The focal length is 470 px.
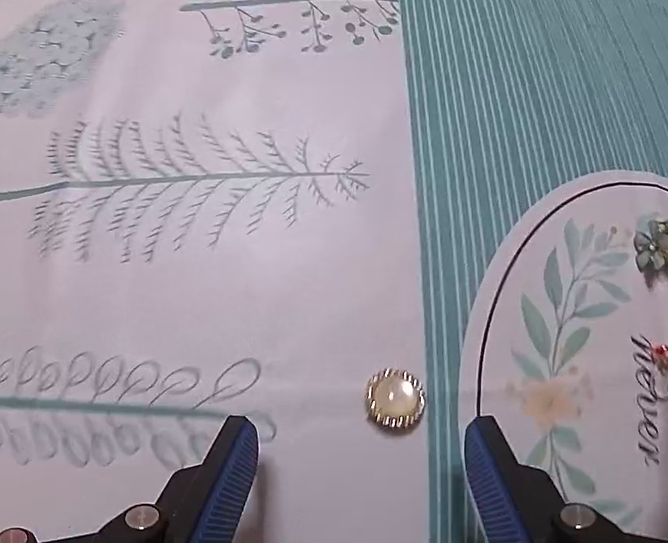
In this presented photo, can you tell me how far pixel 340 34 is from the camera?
0.196 m

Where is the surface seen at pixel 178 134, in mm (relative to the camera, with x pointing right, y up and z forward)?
(-62, 55, 176)

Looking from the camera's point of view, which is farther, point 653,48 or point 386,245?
point 653,48

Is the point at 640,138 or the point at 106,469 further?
the point at 640,138

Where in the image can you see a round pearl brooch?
(395, 399)

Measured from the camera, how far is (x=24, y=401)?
14.0cm

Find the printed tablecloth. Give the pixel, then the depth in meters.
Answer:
(145, 274), 0.157 meters

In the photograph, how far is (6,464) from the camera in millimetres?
133

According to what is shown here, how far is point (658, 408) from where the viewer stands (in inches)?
5.94

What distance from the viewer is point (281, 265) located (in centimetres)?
16.1

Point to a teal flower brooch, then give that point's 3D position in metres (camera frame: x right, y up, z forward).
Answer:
(663,250), at (0.145, 0.012, 0.173)

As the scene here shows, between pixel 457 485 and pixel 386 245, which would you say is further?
pixel 386 245

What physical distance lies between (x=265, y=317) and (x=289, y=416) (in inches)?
1.32

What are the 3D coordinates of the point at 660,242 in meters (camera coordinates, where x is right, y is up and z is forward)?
(0.145, 0.015, 0.174)

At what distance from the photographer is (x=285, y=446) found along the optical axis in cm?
14.2

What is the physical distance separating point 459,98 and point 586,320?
0.348 feet

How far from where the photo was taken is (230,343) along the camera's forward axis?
152mm

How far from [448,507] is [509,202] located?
115 mm

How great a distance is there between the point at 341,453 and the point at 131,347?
7.9 cm

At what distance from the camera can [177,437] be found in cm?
14.1
